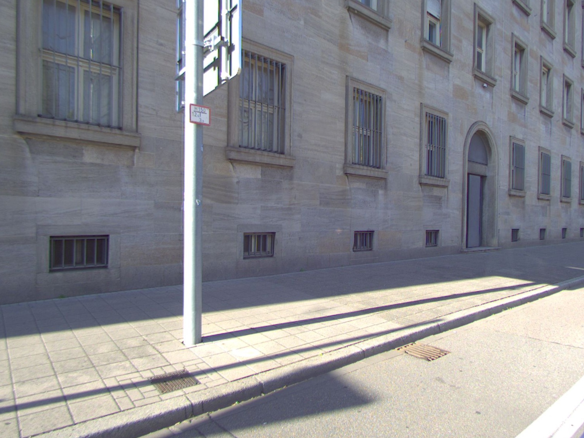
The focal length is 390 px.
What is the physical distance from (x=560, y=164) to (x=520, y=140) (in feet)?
17.7

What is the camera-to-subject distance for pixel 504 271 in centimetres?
964

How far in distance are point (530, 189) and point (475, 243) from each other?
519 centimetres

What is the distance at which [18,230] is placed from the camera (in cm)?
565

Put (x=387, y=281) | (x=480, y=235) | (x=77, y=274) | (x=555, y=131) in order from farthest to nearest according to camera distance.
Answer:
(x=555, y=131) → (x=480, y=235) → (x=387, y=281) → (x=77, y=274)

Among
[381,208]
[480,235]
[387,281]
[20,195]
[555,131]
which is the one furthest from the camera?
[555,131]

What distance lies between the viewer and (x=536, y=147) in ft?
58.0

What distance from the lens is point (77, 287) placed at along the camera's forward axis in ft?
20.0

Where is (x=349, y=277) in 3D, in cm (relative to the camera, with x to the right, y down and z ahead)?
(123, 119, 815)

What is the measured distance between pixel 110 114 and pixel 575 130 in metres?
24.0

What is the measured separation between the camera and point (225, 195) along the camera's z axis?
769cm

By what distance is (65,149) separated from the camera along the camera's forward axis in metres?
6.00

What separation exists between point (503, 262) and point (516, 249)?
15.9ft

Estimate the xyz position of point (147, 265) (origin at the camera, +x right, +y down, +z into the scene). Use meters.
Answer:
(-2.49, 0.76, 6.74)

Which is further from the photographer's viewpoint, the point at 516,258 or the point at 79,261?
the point at 516,258

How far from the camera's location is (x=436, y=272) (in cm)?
921

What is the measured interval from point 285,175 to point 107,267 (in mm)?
3980

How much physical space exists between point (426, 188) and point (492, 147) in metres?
5.19

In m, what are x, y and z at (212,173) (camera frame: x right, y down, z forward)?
(-1.52, -0.83, 7.49)

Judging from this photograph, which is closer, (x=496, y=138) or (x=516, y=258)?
(x=516, y=258)

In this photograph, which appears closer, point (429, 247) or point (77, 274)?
point (77, 274)

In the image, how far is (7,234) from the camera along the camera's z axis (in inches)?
219

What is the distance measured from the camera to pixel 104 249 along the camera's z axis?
6464mm
